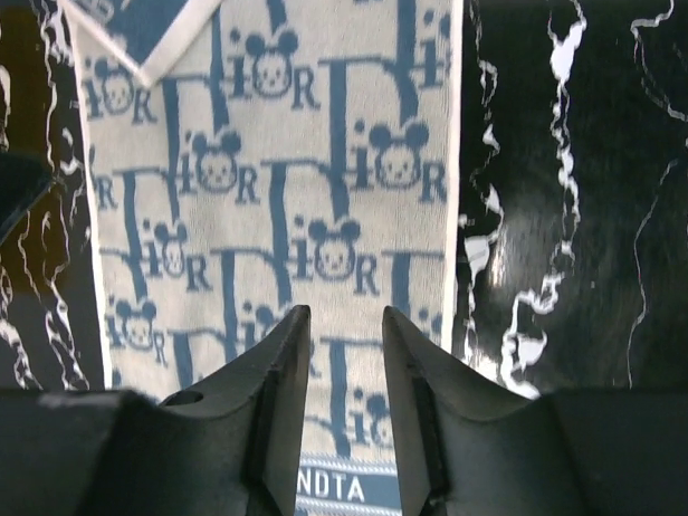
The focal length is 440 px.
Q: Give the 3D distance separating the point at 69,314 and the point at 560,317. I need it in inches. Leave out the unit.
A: 13.4
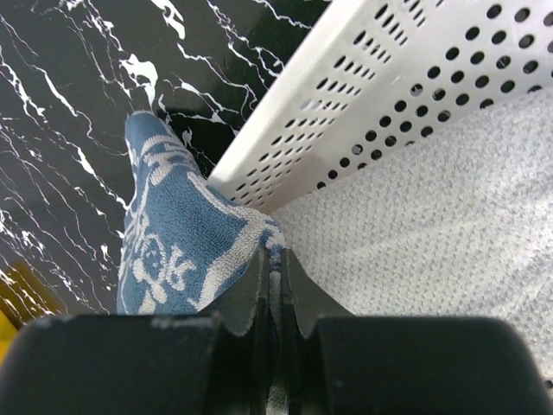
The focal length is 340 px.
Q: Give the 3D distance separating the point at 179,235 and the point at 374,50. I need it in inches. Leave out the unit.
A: 5.0
